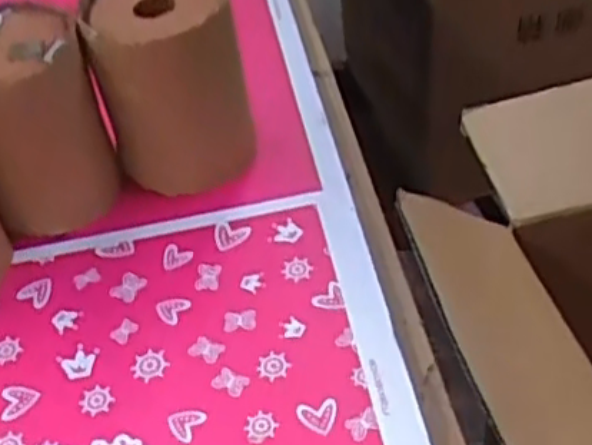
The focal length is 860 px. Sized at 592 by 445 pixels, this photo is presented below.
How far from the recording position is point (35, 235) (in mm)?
498

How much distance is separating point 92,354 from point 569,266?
40.5 centimetres

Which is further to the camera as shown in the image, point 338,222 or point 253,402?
point 338,222

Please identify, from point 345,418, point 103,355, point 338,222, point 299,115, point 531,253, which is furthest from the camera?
point 531,253

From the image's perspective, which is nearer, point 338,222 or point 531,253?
point 338,222

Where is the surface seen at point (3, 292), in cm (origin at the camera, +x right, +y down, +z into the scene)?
(-16.2, 3.9, 47.6)

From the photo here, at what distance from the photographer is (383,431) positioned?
0.395 m

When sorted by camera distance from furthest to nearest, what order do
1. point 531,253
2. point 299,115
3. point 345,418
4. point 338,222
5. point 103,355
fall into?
point 531,253 > point 299,115 > point 338,222 > point 103,355 > point 345,418

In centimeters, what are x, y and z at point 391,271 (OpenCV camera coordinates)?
(5.2, 2.7, 47.2)

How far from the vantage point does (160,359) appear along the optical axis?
17.18 inches

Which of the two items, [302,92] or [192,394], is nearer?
[192,394]

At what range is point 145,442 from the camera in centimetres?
40.3

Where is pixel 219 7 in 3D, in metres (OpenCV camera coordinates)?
(-0.040, -0.112, 0.460)

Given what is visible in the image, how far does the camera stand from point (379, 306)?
0.444 meters

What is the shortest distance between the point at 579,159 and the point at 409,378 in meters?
0.438

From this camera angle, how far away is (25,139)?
18.08 inches

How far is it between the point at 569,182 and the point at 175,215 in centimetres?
44.5

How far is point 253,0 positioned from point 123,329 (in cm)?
34.2

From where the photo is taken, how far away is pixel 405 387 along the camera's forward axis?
1.352 ft

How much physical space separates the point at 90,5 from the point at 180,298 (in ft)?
0.566

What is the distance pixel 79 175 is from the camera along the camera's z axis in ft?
1.613

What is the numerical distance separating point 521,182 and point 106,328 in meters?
0.469

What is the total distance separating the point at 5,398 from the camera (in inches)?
16.85
